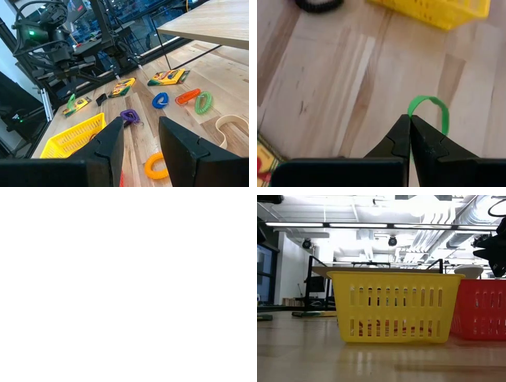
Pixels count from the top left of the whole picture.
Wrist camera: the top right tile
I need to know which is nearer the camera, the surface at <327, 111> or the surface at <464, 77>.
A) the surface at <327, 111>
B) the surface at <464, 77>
A
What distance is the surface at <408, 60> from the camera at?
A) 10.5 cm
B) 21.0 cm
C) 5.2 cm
B
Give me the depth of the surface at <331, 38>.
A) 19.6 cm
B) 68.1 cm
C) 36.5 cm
A
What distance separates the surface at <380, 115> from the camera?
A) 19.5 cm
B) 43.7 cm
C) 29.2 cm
A
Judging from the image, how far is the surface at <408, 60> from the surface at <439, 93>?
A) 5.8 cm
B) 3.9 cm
A
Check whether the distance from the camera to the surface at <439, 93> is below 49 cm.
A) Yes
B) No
A
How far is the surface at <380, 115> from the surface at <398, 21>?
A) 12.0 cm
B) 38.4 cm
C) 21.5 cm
A
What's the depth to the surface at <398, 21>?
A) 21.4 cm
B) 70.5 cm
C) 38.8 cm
A
